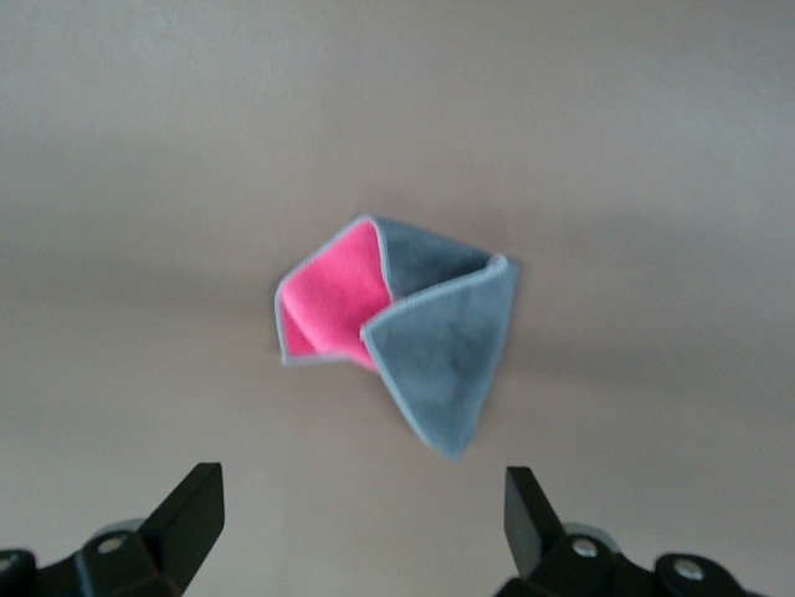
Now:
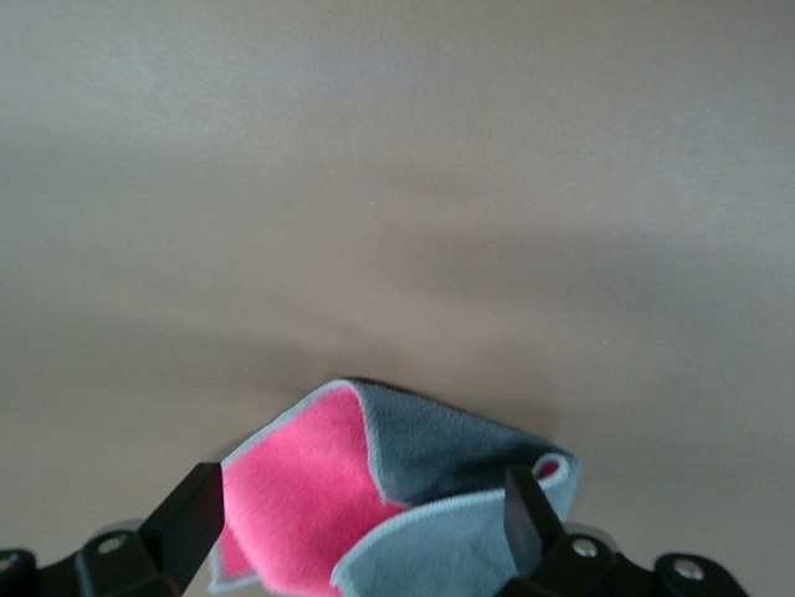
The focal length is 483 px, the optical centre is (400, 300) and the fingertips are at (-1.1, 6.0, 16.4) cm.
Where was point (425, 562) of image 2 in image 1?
[420, 335]
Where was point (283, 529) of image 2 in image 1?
[328, 316]
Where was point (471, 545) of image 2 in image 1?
[450, 324]
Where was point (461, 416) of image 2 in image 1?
[441, 239]
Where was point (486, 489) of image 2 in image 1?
[457, 279]
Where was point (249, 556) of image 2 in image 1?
[306, 334]
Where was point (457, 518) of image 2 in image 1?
[439, 303]
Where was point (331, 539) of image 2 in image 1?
[358, 322]
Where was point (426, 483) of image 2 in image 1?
[419, 281]
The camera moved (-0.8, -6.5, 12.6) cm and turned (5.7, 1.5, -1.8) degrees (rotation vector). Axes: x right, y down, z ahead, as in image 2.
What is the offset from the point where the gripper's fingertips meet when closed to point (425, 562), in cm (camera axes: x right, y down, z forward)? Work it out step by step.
Match in image 1: (420, 335)
Lens distortion: small
With the camera's turn undone = (420, 335) rotated by (-5.7, -1.5, 1.8) degrees = (406, 384)
Parallax in y = 384 - 562 = -178 px
Pixels from centre = 384 - 300 = 84 px
Depth = (focal length * move down - pixels from centre * move ahead) / parallax = (483 * (-6.5) - 84 * 12.6) / (-178) = (-3139.5 - 1058.4) / (-178) = -4197.9 / (-178) = 23.6 cm
Right of the camera = (x - centre x) * depth / focal length = (425 - 400) * 23.6 / 483 = 1.2 cm
Down from the camera = (y - centre y) * depth / focal length = (562 - 300) * 23.6 / 483 = 12.8 cm
From the fingertips = (right, down, depth) - fingertips = (1.2, 12.8, 23.6) - (-1.1, 6.0, 16.4) = (2.3, 6.8, 7.2) cm
Between the fingers? no
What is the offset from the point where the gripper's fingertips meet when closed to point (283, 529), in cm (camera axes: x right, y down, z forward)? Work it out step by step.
Match in image 1: (328, 316)
Lens distortion: small
With the camera's turn undone = (328, 316) rotated by (-5.7, -1.5, 1.8) degrees = (313, 362)
Parallax in y = 362 - 529 = -167 px
Pixels from centre = 362 - 300 = 62 px
Depth = (focal length * move down - pixels from centre * move ahead) / parallax = (483 * (-6.5) - 62 * 12.6) / (-167) = (-3139.5 - 781.2) / (-167) = -3920.7 / (-167) = 23.5 cm
Right of the camera = (x - centre x) * depth / focal length = (283 - 400) * 23.5 / 483 = -5.7 cm
Down from the camera = (y - centre y) * depth / focal length = (529 - 300) * 23.5 / 483 = 11.1 cm
From the fingertips = (right, down, depth) - fingertips = (-5.7, 11.1, 23.5) - (-1.1, 6.0, 16.4) = (-4.6, 5.1, 7.1) cm
Between the fingers? no
